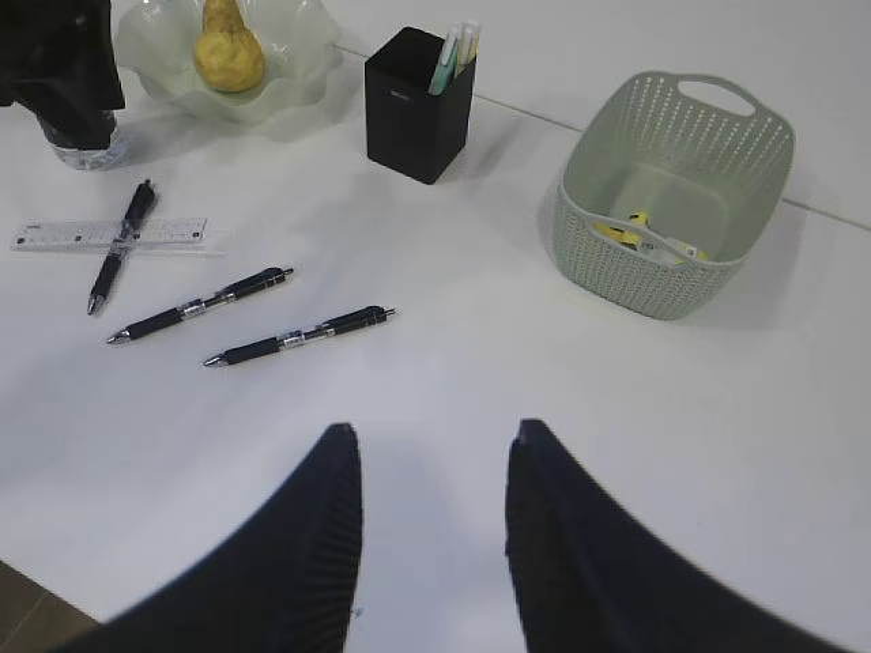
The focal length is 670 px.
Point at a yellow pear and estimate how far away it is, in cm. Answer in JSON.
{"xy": [226, 51], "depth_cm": 64.9}
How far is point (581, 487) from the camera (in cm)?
9.2
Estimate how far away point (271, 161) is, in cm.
63.9
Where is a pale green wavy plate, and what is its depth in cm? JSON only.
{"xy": [301, 40], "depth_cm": 72.4}
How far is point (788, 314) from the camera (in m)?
0.56
